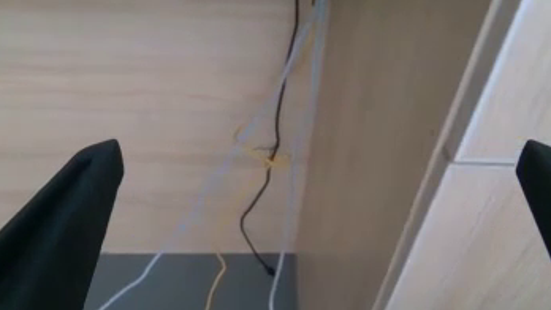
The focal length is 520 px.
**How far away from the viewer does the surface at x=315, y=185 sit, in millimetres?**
roughly 895mm

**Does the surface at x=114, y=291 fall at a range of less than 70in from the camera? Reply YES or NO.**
YES

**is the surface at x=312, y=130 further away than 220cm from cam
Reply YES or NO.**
NO

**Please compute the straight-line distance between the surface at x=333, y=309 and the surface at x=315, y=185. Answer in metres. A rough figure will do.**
roughly 0.23m

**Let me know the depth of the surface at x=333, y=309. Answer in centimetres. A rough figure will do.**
roughly 73cm

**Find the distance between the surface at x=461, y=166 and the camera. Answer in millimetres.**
roughly 349mm

